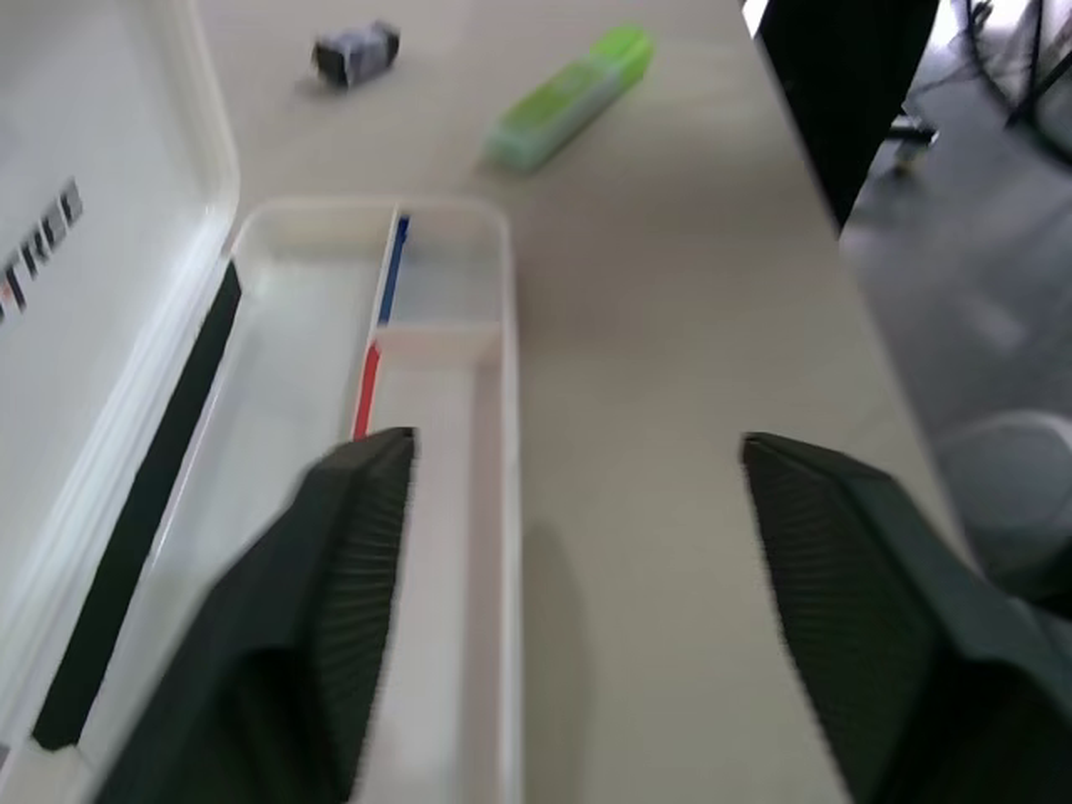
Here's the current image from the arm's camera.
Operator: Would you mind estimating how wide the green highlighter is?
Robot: Looks like 2.7 cm.
